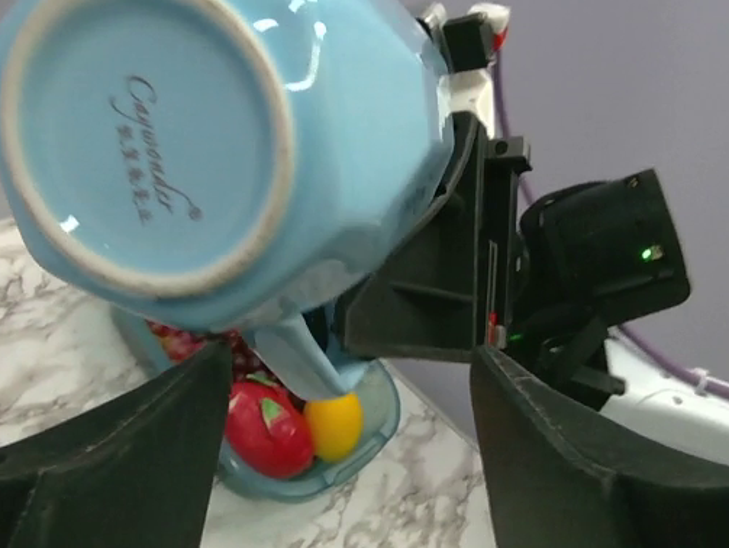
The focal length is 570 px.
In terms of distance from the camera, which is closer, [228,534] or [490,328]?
[490,328]

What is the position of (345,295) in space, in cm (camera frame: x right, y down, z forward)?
(-0.6, 0.6, 17.2)

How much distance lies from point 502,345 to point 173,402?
15.4 centimetres

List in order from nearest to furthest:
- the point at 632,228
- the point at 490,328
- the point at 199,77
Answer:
the point at 199,77 < the point at 490,328 < the point at 632,228

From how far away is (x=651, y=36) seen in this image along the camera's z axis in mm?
581

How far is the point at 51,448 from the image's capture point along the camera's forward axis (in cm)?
8.1

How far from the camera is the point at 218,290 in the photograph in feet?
0.402

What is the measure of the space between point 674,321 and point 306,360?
63.7cm

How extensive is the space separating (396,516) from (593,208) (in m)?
0.509

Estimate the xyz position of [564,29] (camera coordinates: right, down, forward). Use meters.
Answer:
(0.218, -0.266, 0.617)

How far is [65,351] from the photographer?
596mm

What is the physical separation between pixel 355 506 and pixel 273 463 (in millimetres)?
150

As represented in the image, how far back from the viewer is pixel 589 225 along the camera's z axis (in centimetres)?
28.1

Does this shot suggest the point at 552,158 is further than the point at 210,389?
Yes

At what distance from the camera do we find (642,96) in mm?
606

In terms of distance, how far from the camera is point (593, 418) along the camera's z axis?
0.092m

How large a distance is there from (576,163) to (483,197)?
47.2 centimetres

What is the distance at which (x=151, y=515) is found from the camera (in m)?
0.096

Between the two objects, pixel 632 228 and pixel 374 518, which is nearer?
pixel 632 228

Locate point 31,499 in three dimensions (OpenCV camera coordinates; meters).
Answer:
(-0.037, 0.025, 0.063)

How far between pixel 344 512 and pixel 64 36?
0.615 metres

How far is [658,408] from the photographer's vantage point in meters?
0.320

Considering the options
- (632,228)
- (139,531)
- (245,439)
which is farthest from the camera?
(245,439)
